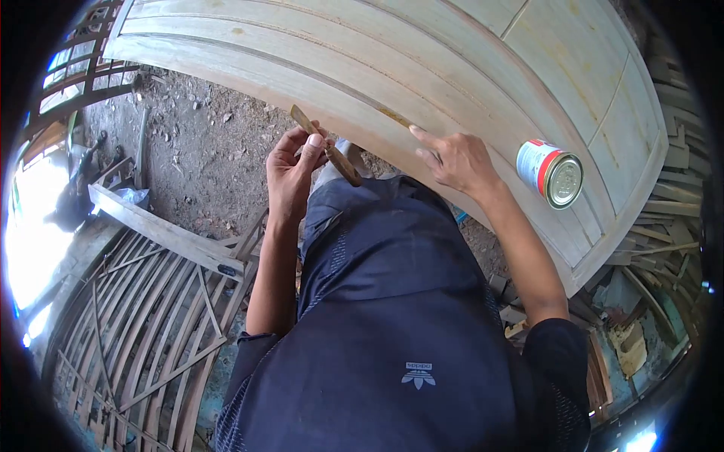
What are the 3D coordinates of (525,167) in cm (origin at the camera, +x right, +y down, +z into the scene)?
(30.5, -12.5, 35.1)

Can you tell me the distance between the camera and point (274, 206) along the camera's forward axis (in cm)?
29.8

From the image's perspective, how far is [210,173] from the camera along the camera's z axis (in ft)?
4.29

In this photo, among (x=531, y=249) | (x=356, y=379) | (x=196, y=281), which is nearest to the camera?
(x=356, y=379)

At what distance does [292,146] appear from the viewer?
0.31 m

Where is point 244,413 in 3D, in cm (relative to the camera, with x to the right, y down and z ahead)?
(-11.3, 17.0, 14.4)

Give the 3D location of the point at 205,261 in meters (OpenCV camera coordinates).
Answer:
(-0.855, 0.153, 1.016)

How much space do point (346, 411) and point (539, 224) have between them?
0.57m

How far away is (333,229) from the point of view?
365mm

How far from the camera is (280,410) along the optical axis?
147mm

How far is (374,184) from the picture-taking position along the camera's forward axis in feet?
1.50

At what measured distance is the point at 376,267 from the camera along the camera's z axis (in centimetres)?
28.9

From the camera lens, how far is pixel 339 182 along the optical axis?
0.45 metres

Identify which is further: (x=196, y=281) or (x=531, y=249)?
(x=196, y=281)

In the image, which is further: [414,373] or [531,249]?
[531,249]

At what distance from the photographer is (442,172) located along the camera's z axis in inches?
13.68

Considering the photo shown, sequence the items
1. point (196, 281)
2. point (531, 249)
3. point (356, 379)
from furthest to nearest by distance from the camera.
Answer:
1. point (196, 281)
2. point (531, 249)
3. point (356, 379)

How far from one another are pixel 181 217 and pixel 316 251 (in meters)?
1.85

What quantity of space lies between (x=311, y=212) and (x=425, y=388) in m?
0.37

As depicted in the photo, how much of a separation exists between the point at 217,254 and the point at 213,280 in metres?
0.41

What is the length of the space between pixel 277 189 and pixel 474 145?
294 millimetres

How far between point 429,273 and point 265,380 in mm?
219
